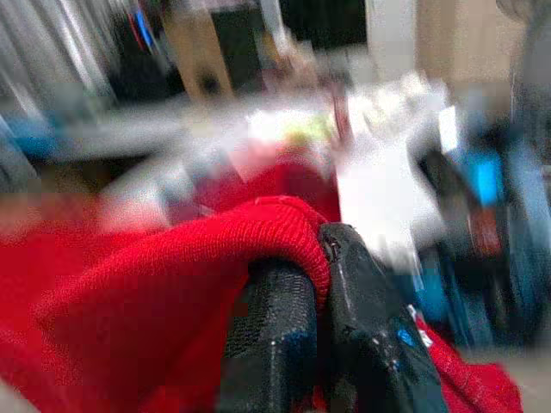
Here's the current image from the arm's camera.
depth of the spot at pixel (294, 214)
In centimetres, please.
7.5 centimetres.
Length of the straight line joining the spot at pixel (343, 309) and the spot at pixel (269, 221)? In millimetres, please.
22 millimetres.
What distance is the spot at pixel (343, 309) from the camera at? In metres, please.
0.061 metres.
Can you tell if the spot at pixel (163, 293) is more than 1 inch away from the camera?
Yes.
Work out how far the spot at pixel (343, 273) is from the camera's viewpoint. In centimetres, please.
6.7 centimetres.
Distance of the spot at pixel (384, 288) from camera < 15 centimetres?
Yes.
